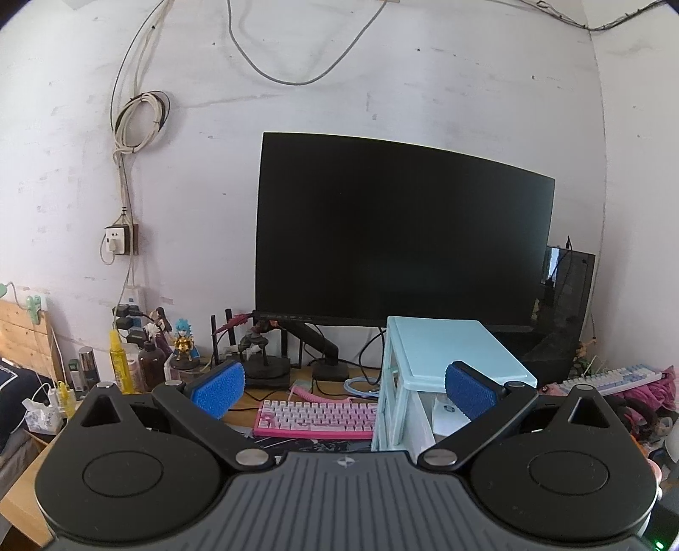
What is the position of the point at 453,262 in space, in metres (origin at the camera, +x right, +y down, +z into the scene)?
(0.200, -0.054, 0.570)

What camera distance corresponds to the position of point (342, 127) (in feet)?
2.557

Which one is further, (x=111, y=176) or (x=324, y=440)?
(x=111, y=176)

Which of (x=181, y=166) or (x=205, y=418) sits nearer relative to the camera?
(x=205, y=418)

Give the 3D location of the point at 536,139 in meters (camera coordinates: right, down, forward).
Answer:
(0.620, -0.499, 0.813)

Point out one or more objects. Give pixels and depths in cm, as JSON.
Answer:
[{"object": "pink keyboard", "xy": [316, 420], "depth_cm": 61.8}]

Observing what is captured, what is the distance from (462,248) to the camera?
0.562m

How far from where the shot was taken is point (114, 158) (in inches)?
28.18

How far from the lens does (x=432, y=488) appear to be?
50 mm

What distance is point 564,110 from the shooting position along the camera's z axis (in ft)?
2.582

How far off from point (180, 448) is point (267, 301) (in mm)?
522

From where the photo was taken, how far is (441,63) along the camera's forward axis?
2.431 ft

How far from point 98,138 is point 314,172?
2.805 ft

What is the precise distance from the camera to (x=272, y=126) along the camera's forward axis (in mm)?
765

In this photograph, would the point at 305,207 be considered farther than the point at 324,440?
No

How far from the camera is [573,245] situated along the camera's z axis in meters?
0.904

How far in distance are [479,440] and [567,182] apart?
1.149m
